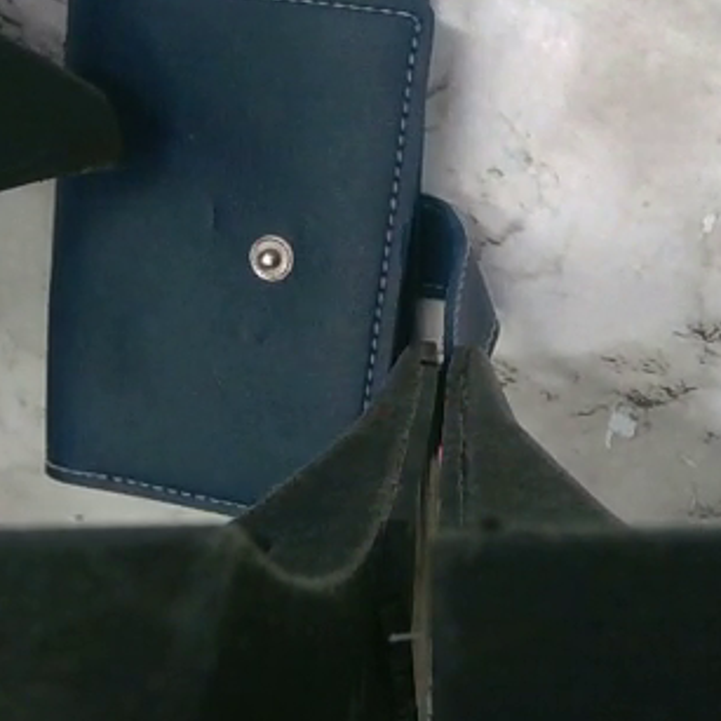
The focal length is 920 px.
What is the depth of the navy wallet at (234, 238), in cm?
18.5
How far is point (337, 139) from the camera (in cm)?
17.1
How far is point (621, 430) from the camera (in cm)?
18.8
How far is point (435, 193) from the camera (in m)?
0.187
